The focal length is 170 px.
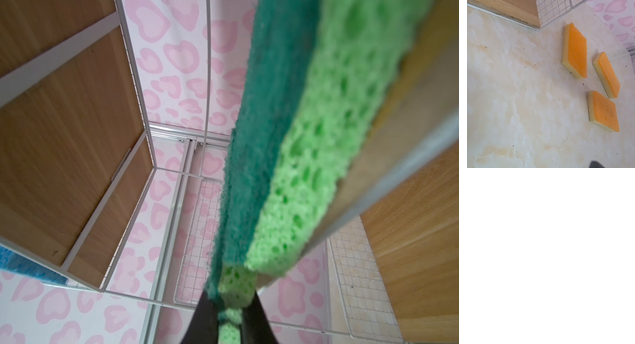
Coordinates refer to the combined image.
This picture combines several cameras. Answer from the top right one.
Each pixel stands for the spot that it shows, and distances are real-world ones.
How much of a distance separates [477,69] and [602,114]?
0.33 m

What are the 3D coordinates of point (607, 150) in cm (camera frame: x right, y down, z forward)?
(12.4, 14.7, 48.4)

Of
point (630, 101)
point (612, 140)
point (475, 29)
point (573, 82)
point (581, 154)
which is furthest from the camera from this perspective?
point (630, 101)

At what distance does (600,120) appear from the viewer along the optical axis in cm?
44.8

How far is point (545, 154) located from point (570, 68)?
0.621 ft

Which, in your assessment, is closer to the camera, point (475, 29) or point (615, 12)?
point (475, 29)

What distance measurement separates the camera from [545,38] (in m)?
0.38

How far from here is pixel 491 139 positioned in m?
0.21

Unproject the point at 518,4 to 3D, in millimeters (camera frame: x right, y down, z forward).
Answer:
(-59, -133, 302)

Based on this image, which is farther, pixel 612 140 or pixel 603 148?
pixel 612 140

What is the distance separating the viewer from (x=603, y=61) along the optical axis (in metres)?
0.56

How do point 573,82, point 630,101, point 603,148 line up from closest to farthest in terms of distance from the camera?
point 573,82
point 603,148
point 630,101

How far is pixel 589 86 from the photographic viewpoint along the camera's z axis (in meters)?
0.49

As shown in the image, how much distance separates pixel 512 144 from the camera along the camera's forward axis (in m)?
0.24

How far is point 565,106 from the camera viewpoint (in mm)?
379

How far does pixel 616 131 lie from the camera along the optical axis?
50.8 cm

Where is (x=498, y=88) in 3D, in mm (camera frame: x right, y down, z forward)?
(-76, 6, 241)

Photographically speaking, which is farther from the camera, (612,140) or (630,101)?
(630,101)

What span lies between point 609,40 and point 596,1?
143 mm

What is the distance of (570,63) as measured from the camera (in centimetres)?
40.3

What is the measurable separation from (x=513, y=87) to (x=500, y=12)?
0.378 feet

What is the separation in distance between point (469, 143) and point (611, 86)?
45.4 cm

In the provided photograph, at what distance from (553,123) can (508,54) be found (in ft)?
0.47
